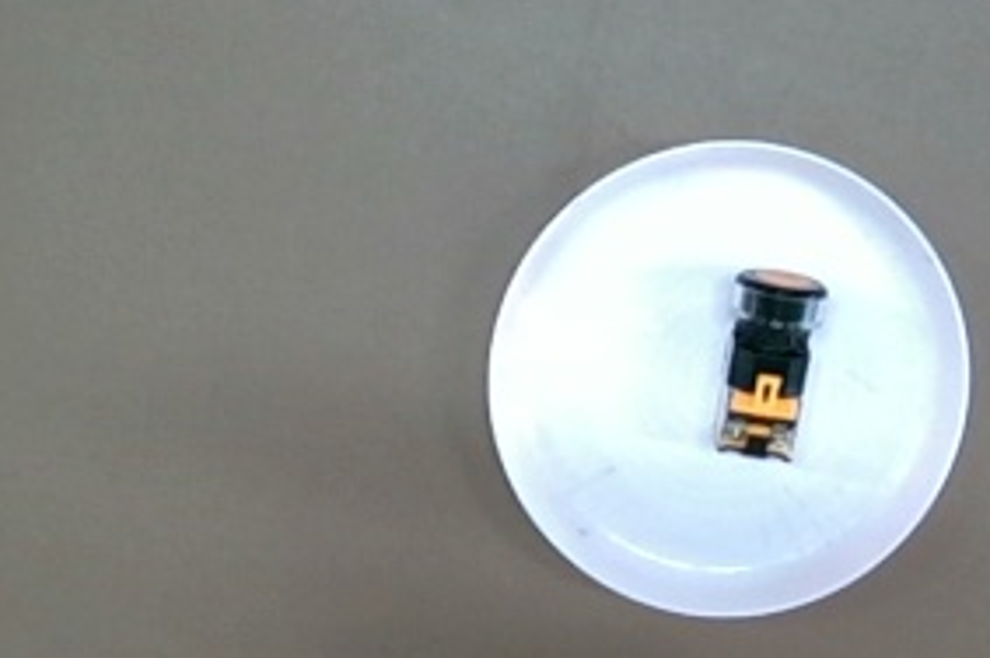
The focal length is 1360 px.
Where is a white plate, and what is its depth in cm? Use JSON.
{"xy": [610, 337], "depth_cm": 53.7}
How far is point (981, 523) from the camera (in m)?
0.55
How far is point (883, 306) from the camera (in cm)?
52.7
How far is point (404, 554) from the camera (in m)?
0.56
